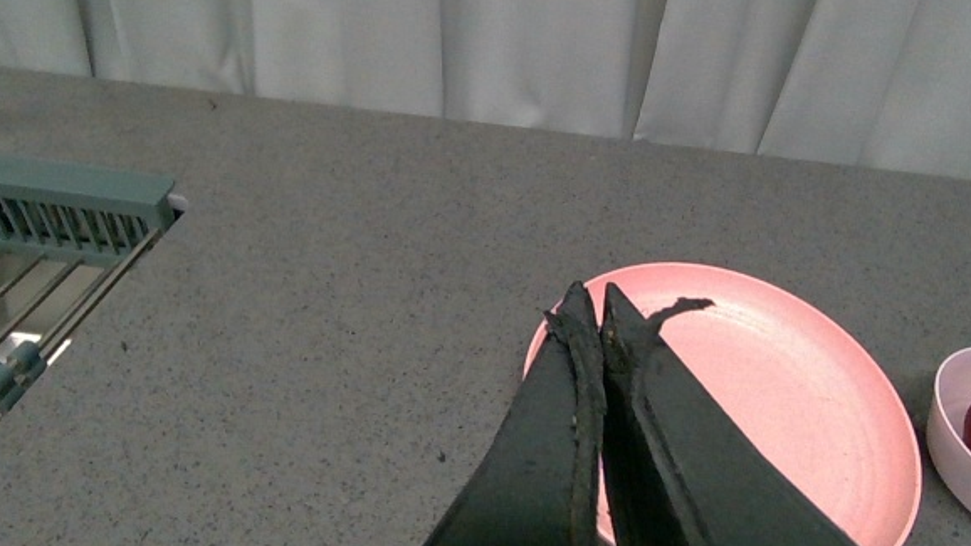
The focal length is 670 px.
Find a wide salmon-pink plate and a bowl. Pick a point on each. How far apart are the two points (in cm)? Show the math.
Wide salmon-pink plate: pixel (782, 367), depth ~ 44.6 cm
Bowl: pixel (968, 370), depth ~ 41.6 cm
Gap across the image ~ 10.6 cm
Depth gap = 44.6 - 41.6 = 3.0 cm
Straight-line distance = sqrt(gap across the image**2 + depth gap**2) = sqrt(10.6**2 + 3.0**2) = 11.0 cm
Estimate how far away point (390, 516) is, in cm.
35.4
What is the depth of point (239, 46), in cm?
71.3
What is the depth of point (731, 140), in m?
0.69
